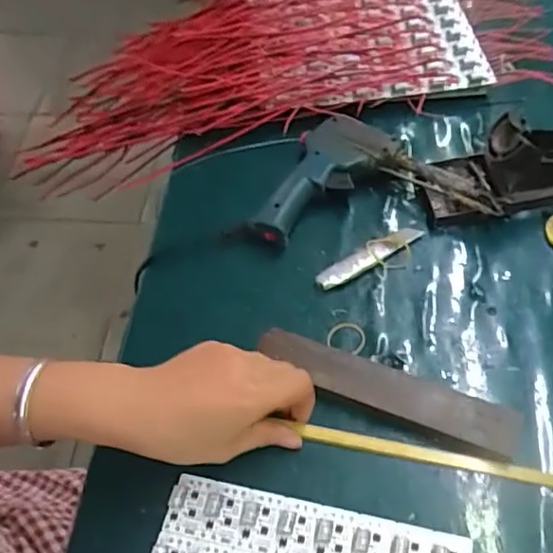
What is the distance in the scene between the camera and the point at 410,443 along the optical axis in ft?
1.317

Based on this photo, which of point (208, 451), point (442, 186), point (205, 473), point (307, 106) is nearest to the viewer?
point (208, 451)

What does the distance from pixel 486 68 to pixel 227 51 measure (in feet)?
0.889

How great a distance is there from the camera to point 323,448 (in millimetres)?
407

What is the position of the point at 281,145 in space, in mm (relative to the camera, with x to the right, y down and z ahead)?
(7, -121, 565)

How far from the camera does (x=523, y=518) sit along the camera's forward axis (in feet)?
1.196

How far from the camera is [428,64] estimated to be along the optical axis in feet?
2.039

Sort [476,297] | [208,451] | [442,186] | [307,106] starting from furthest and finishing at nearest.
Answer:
[307,106] → [442,186] → [476,297] → [208,451]

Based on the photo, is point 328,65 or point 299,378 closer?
point 299,378

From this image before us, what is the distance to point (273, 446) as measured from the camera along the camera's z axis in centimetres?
40.4

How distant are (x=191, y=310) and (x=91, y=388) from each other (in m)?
0.145

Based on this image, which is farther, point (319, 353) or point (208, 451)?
point (319, 353)

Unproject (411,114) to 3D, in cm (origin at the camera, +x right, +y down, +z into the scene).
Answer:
(14.3, -16.8, 61.6)

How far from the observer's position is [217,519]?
38.4cm

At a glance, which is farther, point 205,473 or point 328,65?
point 328,65

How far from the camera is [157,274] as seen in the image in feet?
1.729

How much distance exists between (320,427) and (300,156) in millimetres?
260

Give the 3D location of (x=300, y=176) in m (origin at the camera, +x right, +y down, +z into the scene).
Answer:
(0.024, -0.089, 0.544)

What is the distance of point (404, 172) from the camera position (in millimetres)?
544

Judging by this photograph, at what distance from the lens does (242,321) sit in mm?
497

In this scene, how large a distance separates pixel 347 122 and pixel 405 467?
0.331 metres

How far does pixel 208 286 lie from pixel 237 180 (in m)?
0.109
